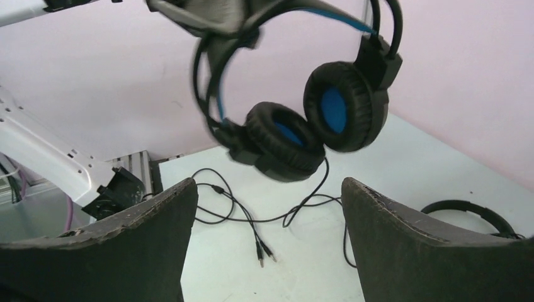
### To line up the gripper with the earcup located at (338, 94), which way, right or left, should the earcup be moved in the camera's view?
left

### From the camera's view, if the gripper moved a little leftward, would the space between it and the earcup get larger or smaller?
larger

